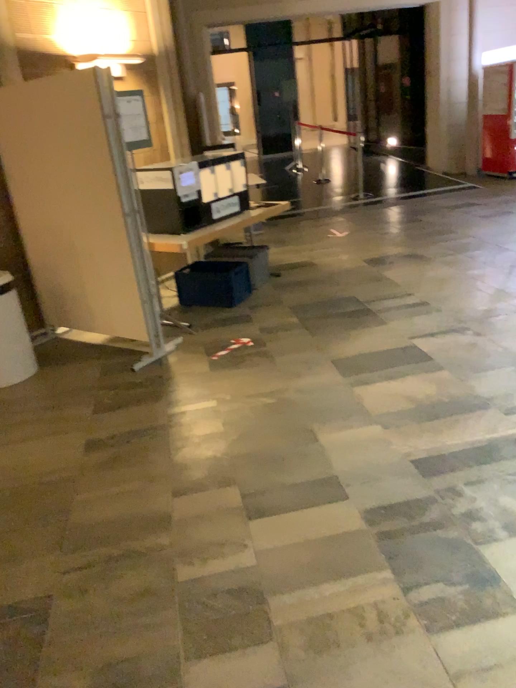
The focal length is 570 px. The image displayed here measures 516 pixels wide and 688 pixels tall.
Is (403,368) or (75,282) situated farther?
(75,282)

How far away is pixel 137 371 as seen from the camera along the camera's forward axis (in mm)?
3939

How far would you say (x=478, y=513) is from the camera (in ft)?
7.41

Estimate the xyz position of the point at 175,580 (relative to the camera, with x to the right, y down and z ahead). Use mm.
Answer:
(-303, 899, 2105)

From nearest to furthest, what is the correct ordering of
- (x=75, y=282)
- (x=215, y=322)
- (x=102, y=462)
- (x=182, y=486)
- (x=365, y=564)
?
(x=365, y=564)
(x=182, y=486)
(x=102, y=462)
(x=75, y=282)
(x=215, y=322)

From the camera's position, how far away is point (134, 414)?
3379 millimetres

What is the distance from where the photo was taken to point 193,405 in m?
3.39

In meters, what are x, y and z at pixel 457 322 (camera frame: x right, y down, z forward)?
(1.43, -0.10, 4.08)

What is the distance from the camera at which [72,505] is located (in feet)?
8.55

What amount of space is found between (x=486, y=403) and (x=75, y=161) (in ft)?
9.88

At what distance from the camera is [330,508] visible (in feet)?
7.84

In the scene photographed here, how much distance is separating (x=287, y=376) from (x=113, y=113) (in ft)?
6.59

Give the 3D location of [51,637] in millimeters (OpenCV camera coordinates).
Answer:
(-696, 1017, 1933)

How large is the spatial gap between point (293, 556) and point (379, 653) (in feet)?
1.65

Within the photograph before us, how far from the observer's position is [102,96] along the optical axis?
3.54 m

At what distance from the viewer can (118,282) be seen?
4082mm

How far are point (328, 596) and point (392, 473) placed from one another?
75cm

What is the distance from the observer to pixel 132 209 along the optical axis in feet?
12.6

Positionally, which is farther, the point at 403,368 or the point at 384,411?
the point at 403,368

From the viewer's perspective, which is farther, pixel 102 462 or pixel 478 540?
pixel 102 462

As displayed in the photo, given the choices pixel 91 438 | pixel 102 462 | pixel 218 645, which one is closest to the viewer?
pixel 218 645

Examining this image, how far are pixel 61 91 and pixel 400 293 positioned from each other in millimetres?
2977

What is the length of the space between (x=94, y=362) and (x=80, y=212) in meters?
1.08
